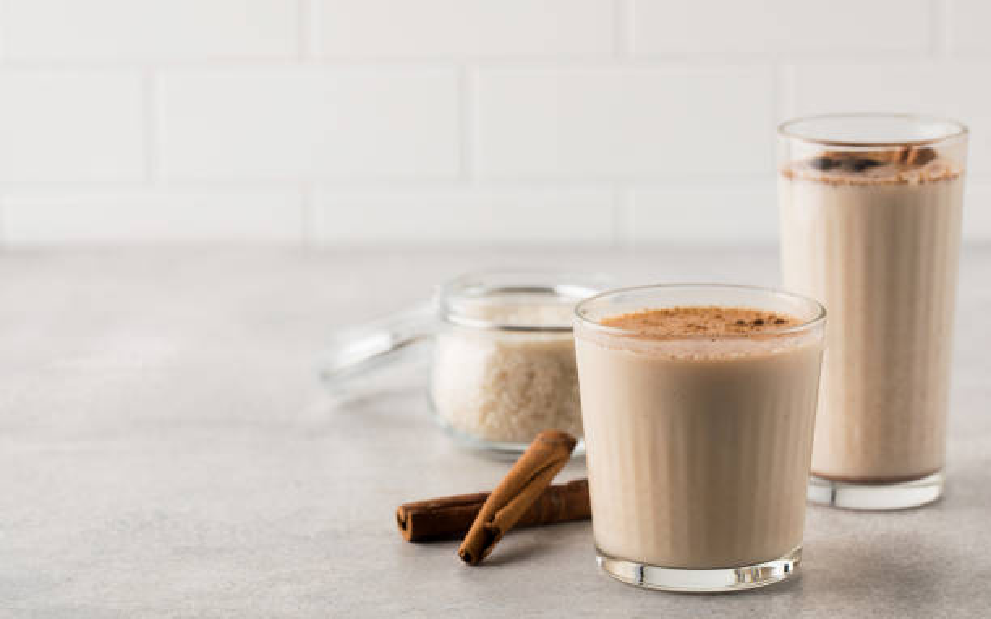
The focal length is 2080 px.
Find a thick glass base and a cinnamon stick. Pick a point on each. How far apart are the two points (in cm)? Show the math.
Thick glass base: pixel (701, 574), depth ≈ 70.0 cm
Cinnamon stick: pixel (470, 506), depth ≈ 75.9 cm
Gap across the image ≈ 8.1 cm
Depth gap = 75.9 - 70.0 = 5.9 cm
Straight-line distance = √(gap across the image² + depth gap²) = √(8.1² + 5.9²) = 10.0 cm
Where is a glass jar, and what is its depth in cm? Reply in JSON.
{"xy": [486, 355], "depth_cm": 84.1}
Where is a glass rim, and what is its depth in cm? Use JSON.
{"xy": [705, 286], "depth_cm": 74.4}
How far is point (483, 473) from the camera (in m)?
0.828
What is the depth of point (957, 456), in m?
0.843
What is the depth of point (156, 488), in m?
0.816
